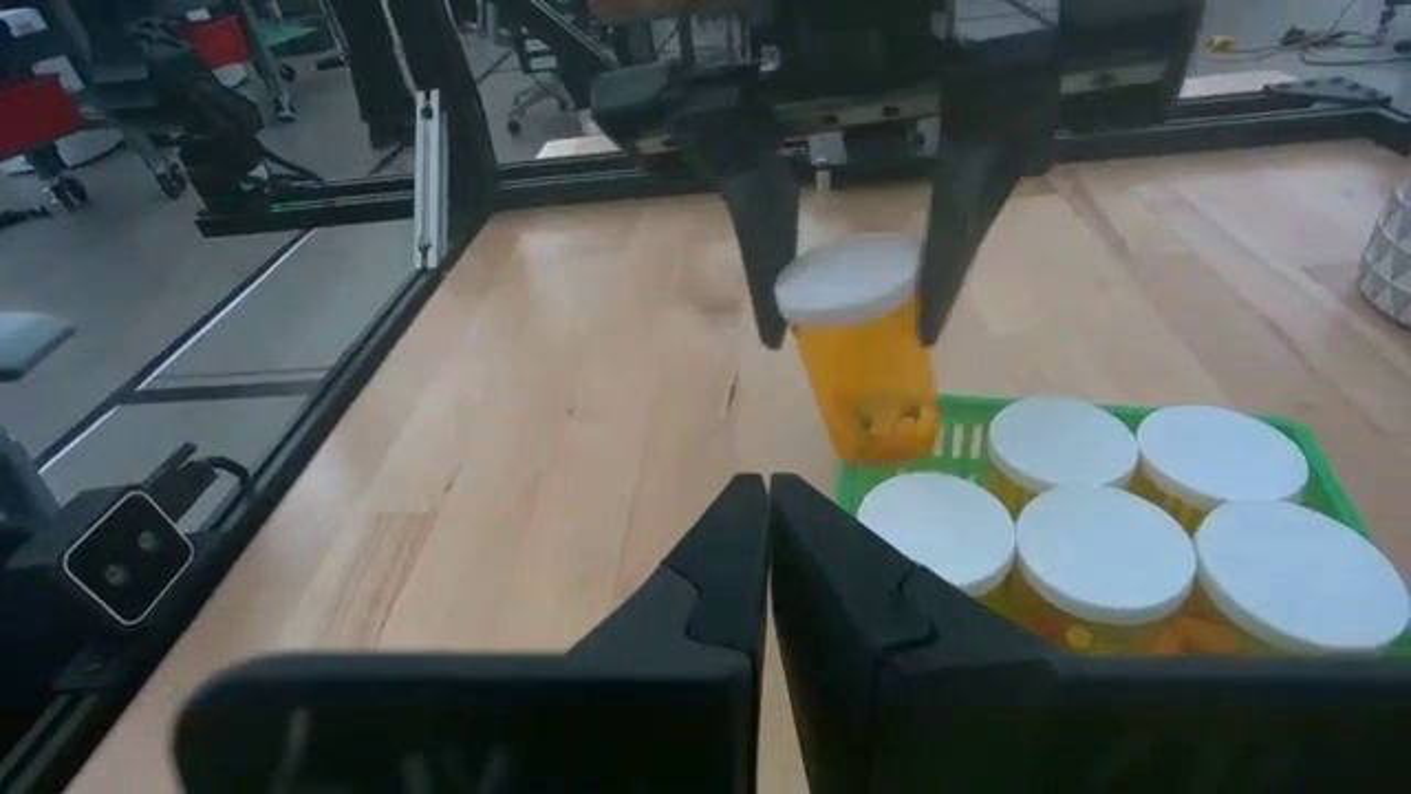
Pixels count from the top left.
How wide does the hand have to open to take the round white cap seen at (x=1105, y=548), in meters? I'd estimate 0.05 m.
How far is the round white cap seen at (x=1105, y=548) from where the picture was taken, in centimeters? Looks like 20 cm.
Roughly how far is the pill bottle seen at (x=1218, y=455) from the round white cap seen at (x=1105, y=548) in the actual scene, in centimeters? That's roughly 6 cm.
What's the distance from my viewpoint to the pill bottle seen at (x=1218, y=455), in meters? Roughly 0.22 m.
